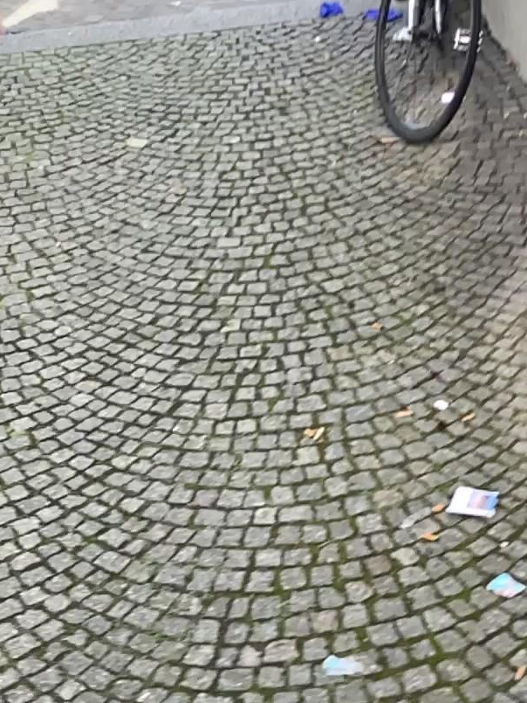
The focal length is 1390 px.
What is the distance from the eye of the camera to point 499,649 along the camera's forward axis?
2529 mm

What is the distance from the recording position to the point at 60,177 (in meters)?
4.72

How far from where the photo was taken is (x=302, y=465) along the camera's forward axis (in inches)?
123

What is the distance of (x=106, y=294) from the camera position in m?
3.95

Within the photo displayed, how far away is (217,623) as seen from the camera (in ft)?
8.87

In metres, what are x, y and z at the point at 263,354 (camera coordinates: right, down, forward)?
(0.00, 0.01, 3.58)

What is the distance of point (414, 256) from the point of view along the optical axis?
3945mm

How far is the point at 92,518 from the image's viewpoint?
305 centimetres

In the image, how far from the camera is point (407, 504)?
116 inches

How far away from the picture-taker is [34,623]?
2763mm
